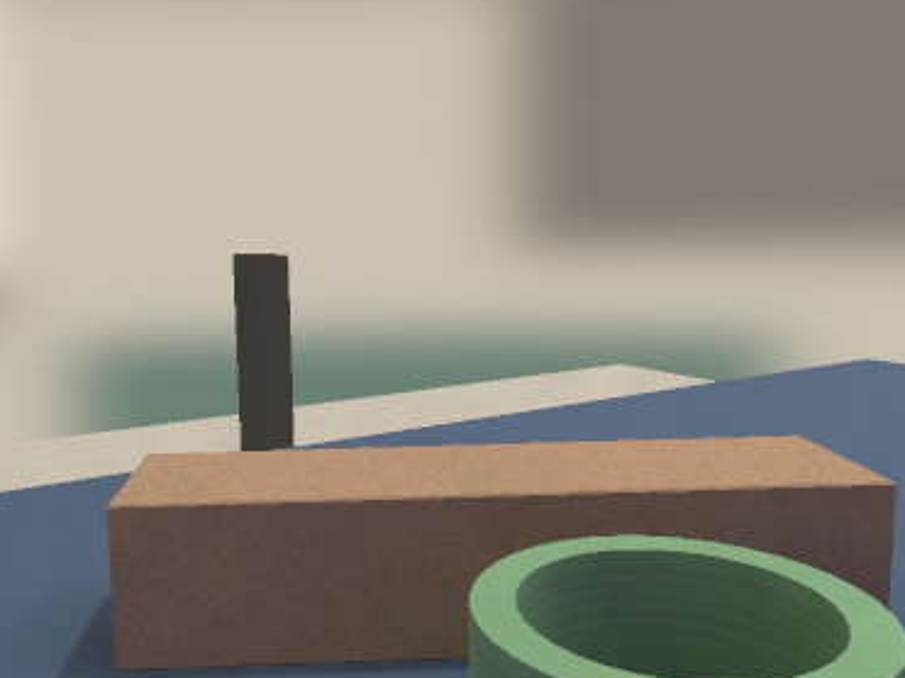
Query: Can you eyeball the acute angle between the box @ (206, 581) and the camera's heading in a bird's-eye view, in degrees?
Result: 83
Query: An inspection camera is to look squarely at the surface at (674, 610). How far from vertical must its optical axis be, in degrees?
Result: 90
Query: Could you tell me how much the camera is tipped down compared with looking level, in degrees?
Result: 8
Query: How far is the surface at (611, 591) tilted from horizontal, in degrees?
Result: 90
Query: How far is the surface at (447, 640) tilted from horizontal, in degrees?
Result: 90
